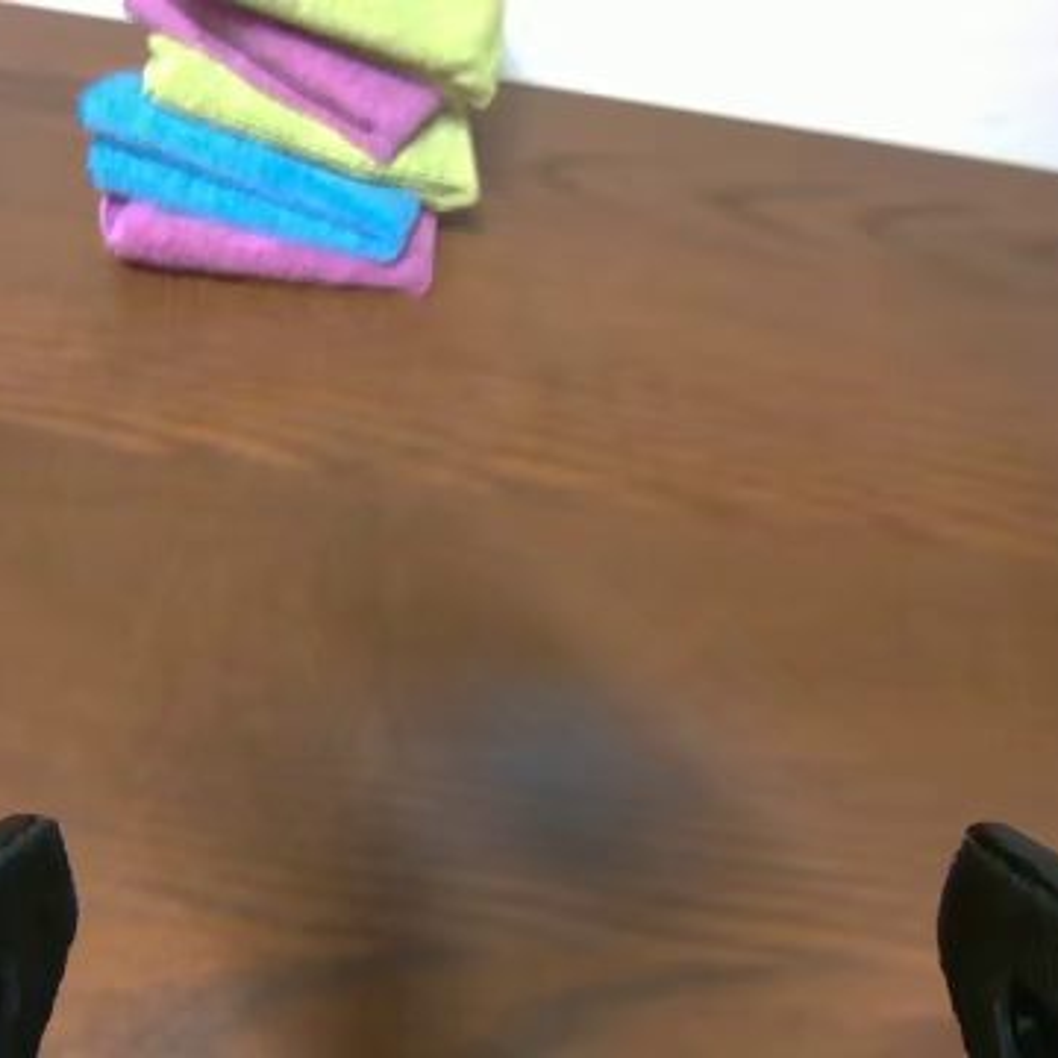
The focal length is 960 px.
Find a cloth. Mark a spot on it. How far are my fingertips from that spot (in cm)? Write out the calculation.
Where the fingertips would meet: pixel (488, 867), depth ≈ 9.5 cm
Cloth: pixel (174, 163), depth ≈ 41.5 cm
Ahead = object depth - fingertip depth = 41.5 - 9.5 = 32.0 cm
Right of the fingertips ≈ -14.0 cm
Down from the fingertips ≈ -19.4 cm
Total distance = √(ahead² + right² + down²) = √(32.0² + (-14.0)² + (-19.4)²) = 40.0 cm
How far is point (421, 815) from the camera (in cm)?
30.9
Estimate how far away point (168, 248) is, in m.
0.428
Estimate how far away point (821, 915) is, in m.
0.309
